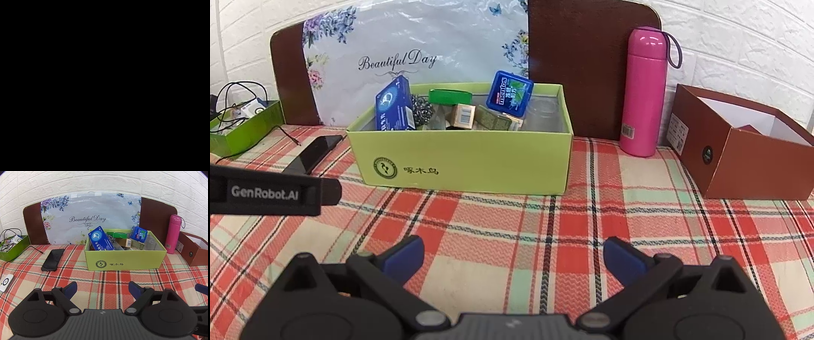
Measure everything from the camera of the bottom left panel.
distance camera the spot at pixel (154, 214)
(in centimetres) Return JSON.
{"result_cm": 37.0}
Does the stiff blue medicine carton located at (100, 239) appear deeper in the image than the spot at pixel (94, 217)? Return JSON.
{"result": false}
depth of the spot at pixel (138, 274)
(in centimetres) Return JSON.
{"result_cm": 32.5}
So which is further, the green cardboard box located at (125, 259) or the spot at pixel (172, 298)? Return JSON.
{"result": "green cardboard box located at (125, 259)"}
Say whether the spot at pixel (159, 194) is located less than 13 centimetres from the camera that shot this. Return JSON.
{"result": false}
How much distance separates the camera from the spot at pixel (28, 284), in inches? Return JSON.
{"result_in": 10.8}
